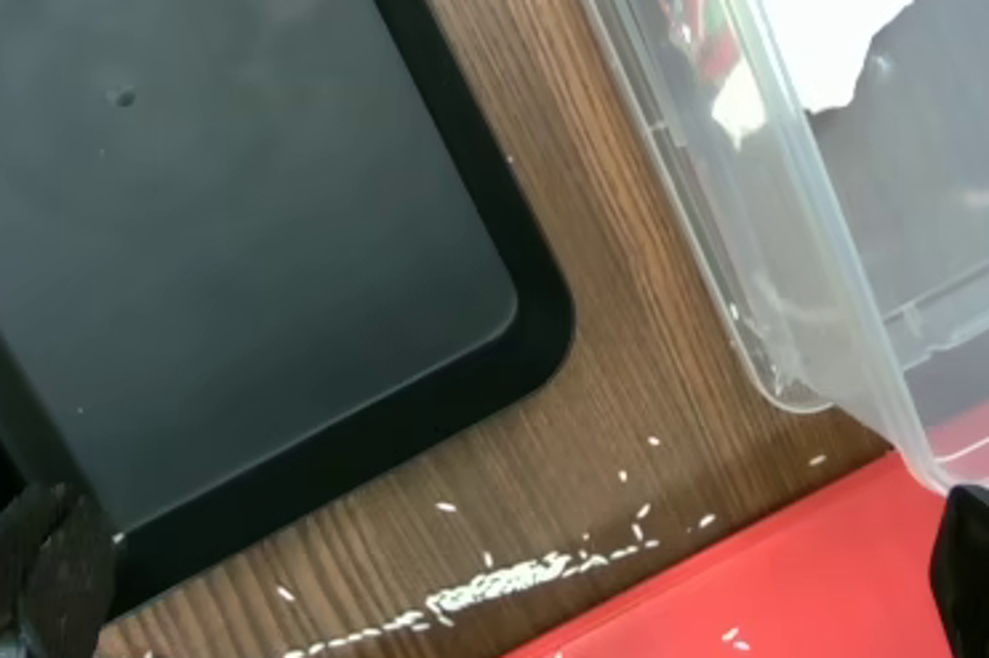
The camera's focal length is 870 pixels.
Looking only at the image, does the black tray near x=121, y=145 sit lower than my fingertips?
no
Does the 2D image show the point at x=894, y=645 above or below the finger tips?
below
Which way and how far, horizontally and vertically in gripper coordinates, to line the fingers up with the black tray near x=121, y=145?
12.4 cm to the left, then 2.4 cm down
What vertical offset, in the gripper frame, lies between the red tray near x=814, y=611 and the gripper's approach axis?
20.4 cm down
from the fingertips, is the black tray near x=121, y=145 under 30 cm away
yes
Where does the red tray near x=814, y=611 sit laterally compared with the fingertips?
11.2 cm to the right
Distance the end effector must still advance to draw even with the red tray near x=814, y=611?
~15.9 cm
